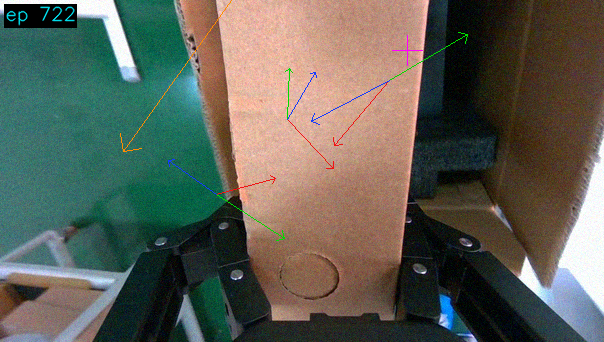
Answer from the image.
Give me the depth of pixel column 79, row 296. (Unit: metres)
0.884
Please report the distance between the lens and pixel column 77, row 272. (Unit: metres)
0.912
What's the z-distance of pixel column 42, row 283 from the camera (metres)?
0.911
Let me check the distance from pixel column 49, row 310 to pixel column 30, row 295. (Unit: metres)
0.147
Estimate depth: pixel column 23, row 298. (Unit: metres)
0.925
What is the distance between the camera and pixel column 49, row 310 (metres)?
0.843
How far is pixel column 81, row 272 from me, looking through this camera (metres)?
0.912
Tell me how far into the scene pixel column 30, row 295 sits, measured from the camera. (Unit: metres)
0.923
